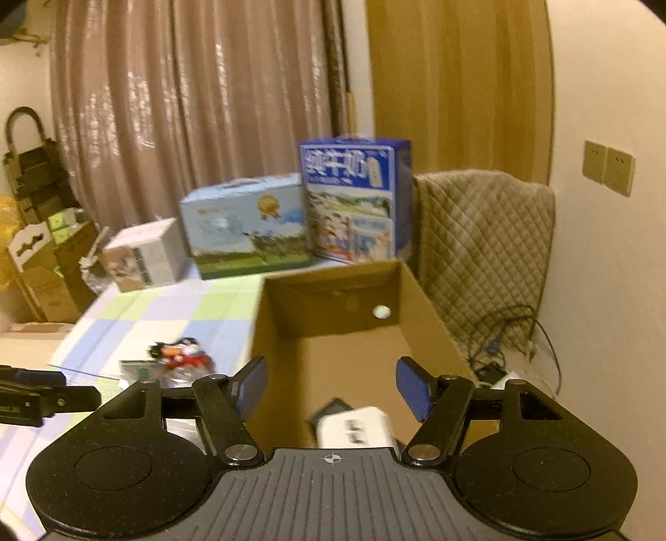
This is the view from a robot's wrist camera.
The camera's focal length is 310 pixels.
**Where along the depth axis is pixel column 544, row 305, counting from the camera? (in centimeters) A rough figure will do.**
That's 76 cm.

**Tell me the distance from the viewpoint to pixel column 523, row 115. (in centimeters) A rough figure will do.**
59 cm or so.

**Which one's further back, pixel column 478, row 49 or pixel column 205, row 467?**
Pixel column 478, row 49 is the farther one.

